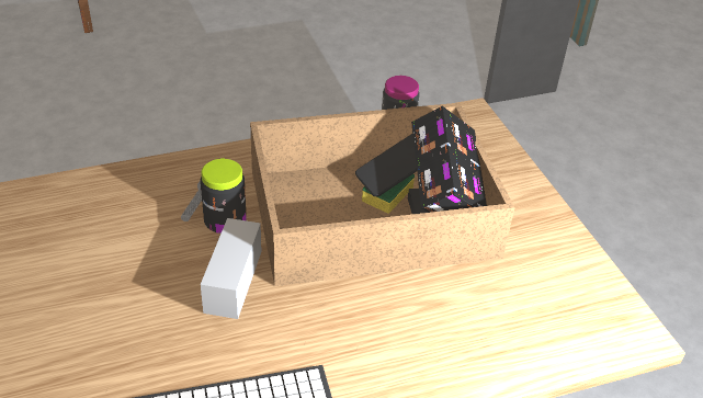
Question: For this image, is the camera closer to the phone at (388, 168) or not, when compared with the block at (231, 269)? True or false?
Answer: False.

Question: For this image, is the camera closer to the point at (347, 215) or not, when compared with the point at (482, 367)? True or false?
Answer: False.

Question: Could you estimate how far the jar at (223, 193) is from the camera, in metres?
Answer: About 1.43 metres.

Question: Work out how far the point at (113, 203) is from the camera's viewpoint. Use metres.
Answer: About 1.54 metres.

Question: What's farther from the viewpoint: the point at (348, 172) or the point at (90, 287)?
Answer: The point at (348, 172).

